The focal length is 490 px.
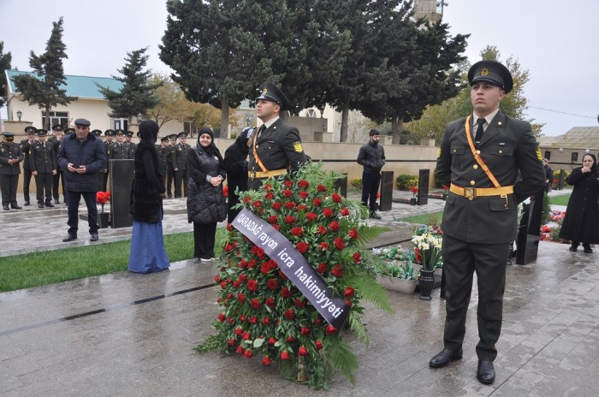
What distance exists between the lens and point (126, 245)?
843cm

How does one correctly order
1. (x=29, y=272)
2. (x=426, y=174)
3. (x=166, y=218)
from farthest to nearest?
1. (x=426, y=174)
2. (x=166, y=218)
3. (x=29, y=272)

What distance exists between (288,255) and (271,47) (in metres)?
17.6

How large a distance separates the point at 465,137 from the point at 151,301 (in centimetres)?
375

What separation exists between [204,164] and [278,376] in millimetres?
4062

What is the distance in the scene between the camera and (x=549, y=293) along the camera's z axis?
245 inches

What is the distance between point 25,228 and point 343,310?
28.6 feet

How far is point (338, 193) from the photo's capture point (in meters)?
3.76

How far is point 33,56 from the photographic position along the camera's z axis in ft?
97.6

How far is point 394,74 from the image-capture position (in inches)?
920

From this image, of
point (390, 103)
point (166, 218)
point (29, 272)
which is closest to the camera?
point (29, 272)

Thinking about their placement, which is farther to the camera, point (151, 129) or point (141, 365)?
point (151, 129)

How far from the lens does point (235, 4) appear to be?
20.4 metres

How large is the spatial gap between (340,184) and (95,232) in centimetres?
582

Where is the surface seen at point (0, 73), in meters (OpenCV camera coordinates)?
(-28.09, -11.78, 45.97)

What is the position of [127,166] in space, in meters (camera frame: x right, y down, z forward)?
(-3.20, -0.60, 9.09)

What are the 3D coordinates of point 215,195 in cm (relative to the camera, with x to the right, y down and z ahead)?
(-124, -4, 718)

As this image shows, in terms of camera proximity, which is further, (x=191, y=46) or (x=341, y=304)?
(x=191, y=46)

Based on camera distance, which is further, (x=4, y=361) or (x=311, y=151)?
(x=311, y=151)

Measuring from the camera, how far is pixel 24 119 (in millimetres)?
39406

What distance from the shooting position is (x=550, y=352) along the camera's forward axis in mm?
4301

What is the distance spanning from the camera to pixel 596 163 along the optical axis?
8633mm

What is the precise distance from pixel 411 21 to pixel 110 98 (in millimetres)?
18676
